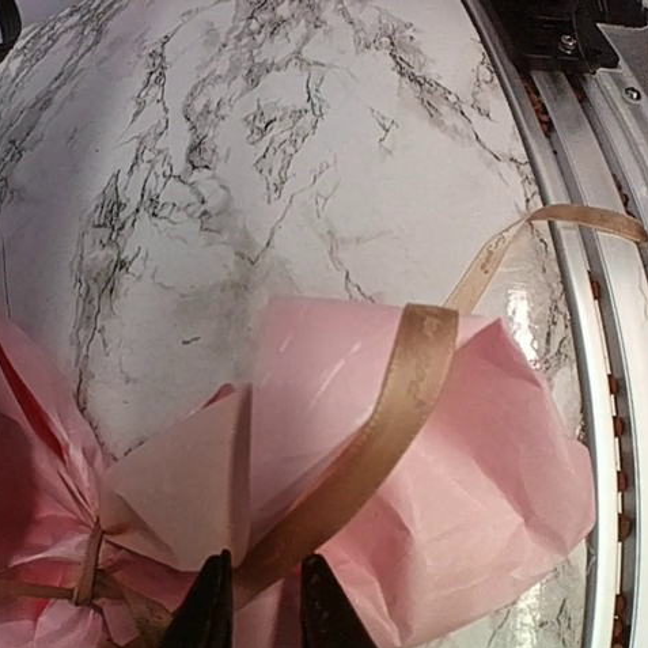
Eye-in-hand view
> Does reaching the pink paper seen at (x=487, y=503) mean moving the hand left or right?
right
> What translation, sideways and vertical only, points the jaws at the tan ribbon seen at (x=425, y=338)?
right: 3 centimetres; up: 5 centimetres
> How far forward of the tool tip is the tan ribbon seen at (x=425, y=338), along the tool axis?
about 1 centimetre
> which way in the cam pic up or down so the jaws face the pink paper seen at (x=487, y=503)
up
